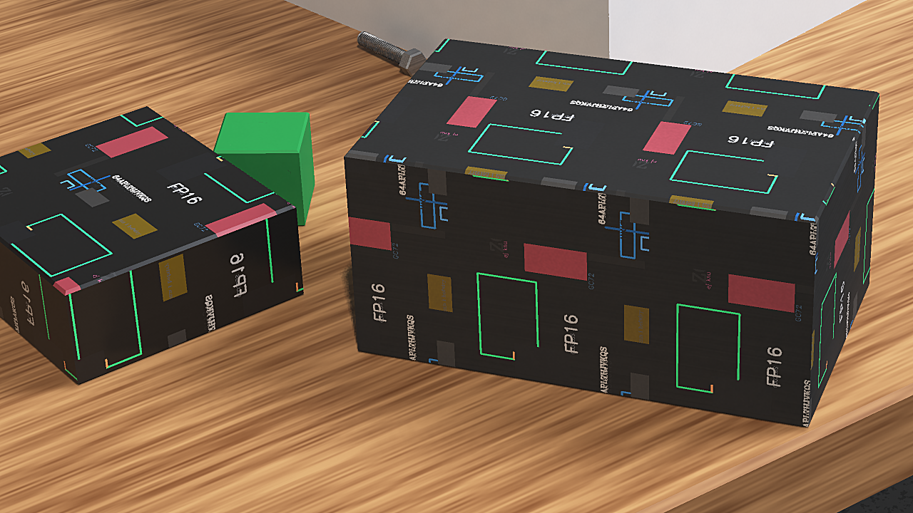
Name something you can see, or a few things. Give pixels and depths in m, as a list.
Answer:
- bolt [393, 53]: 0.781 m

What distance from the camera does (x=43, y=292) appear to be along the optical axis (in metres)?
0.62

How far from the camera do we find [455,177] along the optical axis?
1.956 feet

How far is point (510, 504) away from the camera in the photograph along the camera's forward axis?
0.57 m

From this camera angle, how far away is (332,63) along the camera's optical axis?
0.79 metres

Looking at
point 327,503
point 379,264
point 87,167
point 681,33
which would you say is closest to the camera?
point 327,503

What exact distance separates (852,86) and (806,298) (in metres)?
0.20

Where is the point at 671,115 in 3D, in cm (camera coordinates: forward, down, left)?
(61.5, -3.6, -5.5)

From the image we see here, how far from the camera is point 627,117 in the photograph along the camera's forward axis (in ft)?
2.02

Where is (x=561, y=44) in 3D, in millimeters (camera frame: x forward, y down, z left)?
(738, -65, -32)

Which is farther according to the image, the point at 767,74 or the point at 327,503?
the point at 767,74

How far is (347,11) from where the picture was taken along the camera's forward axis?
0.81m

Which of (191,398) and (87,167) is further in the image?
(87,167)

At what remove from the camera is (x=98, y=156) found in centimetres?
67.6

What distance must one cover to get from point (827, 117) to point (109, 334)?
194 mm

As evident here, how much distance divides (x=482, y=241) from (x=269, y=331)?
75mm

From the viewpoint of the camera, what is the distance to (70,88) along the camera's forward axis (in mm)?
780

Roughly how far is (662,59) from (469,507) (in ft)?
0.71
